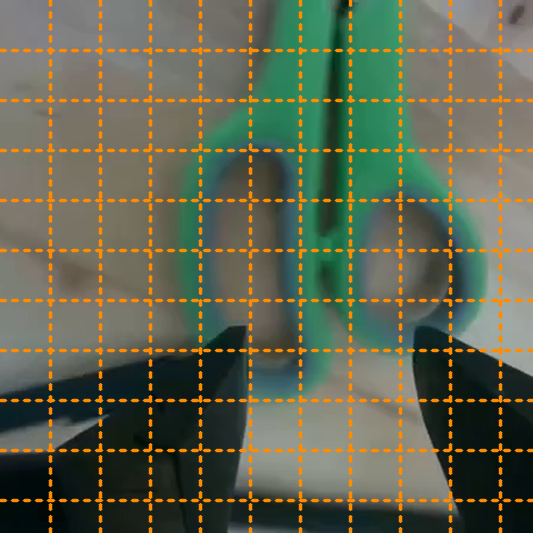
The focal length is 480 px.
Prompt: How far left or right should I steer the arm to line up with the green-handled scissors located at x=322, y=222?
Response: left 0.5 cm

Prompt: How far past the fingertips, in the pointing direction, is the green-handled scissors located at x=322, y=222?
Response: about 1.4 cm

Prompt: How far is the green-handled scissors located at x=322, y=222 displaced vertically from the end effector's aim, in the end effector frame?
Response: up 2.6 cm

